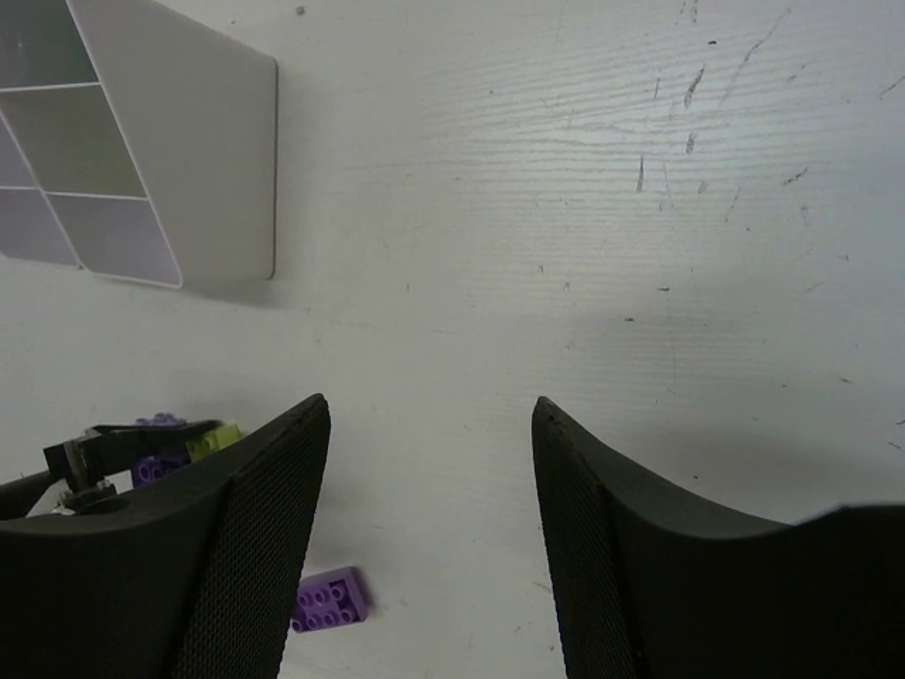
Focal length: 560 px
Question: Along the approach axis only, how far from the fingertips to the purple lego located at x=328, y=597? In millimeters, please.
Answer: Roughly 21 mm.

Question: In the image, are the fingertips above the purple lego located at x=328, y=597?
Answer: Yes.

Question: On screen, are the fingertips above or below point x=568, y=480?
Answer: In the picture, the fingertips are above point x=568, y=480.

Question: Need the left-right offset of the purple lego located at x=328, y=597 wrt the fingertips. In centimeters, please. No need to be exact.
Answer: I'd say 8 cm left.

